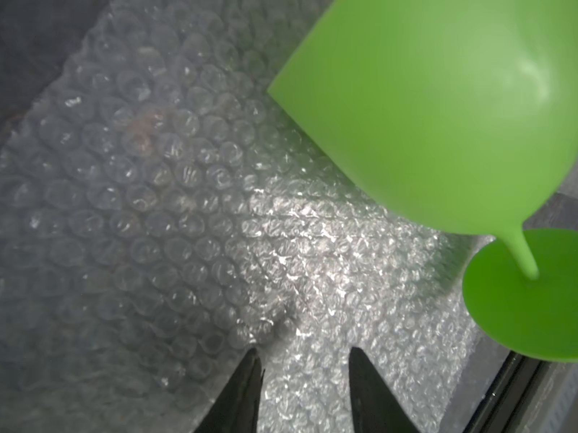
- How far from the camera would you say the spot at (305, 326) is?
- Roughly 119 millimeters
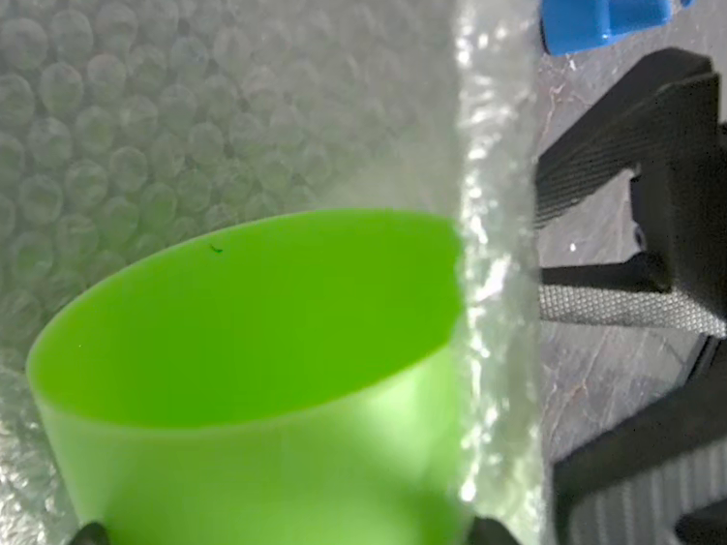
- How far from the camera would you say the spot at (42, 214) is?
- Roughly 123 millimeters
